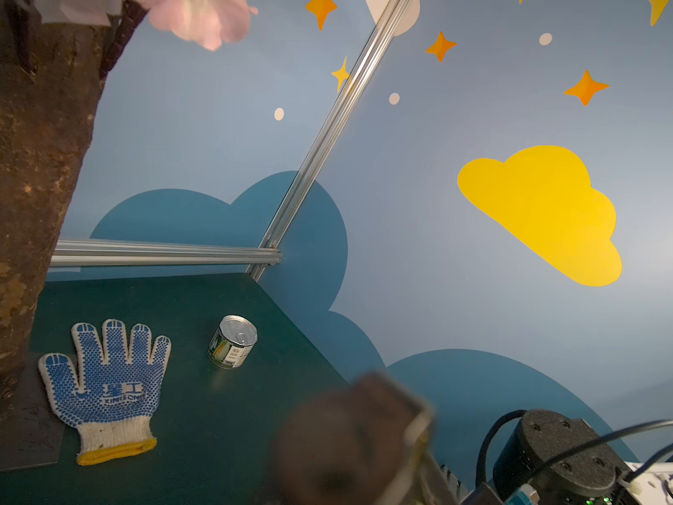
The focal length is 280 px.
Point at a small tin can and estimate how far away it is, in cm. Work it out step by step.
Pixel: (233, 342)
Opposite edges: (215, 334), (249, 351)
Apparent size = sqrt((249 - 215)^2 + (351 - 334)^2) = 38 px
Real size ≈ 6.5 cm
Depth = focal length * real size / apparent size = 280 * 6.5 / 38 = 47.9 cm
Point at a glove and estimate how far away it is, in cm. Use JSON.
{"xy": [107, 402], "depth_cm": 35.7}
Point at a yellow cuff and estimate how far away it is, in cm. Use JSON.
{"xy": [129, 449], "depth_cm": 33.4}
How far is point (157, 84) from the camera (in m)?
0.409
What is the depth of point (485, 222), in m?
0.597
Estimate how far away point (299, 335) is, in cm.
72.3
